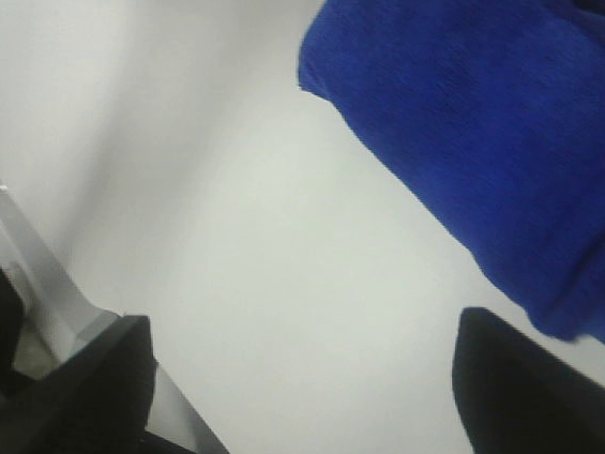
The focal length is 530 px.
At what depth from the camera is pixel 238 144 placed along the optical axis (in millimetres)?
311

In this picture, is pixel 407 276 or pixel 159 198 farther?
pixel 159 198

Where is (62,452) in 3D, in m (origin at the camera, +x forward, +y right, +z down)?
(0.079, -0.035, 0.032)

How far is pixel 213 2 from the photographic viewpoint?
11.96 inches

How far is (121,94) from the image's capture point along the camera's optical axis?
14.87 inches

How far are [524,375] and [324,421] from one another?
0.759 feet

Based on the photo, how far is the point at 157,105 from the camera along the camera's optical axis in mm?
354

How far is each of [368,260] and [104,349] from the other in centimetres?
18.2

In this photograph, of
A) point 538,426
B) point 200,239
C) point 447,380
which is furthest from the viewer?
point 200,239

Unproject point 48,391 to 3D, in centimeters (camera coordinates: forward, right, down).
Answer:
(8.5, -4.0, 2.6)

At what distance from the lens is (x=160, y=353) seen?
40.4 centimetres

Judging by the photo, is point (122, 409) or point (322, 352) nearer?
point (122, 409)

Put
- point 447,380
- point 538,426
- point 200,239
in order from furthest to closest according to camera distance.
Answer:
point 200,239 > point 447,380 > point 538,426

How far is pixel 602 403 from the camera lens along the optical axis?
8.1 centimetres

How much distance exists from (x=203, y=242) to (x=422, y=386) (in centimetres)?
16.3

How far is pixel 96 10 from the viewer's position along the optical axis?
0.38 meters

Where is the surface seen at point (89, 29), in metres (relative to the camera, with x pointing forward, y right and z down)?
(0.391, -0.156, -0.145)

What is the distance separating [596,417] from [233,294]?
274 millimetres

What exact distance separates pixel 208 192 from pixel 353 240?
11.1cm

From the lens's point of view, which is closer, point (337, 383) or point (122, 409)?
point (122, 409)

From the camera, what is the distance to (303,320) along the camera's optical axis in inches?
11.92

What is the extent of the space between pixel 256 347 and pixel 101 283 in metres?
0.18

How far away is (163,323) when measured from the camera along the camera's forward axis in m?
0.39
